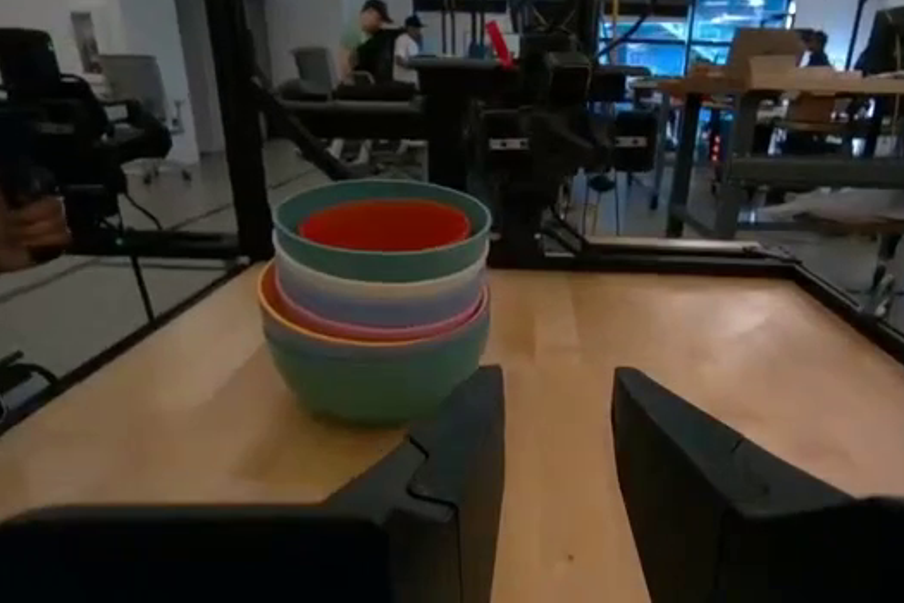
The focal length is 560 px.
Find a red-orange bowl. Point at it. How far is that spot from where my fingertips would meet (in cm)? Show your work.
Where the fingertips would meet: pixel (551, 392), depth ~ 10.9 cm
Red-orange bowl: pixel (386, 224), depth ~ 44.9 cm
Forward = object depth - fingertip depth = 44.9 - 10.9 = 34.0 cm
Right of the fingertips ~ -9.9 cm
Down from the fingertips ~ -7.6 cm
Straight-line distance = sqrt(forward**2 + right**2 + down**2) = sqrt(34.0**2 + (-9.9)**2 + (-7.6)**2) = 36.2 cm
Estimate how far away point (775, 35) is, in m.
2.368
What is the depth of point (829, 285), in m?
0.682
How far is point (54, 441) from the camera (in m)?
0.385
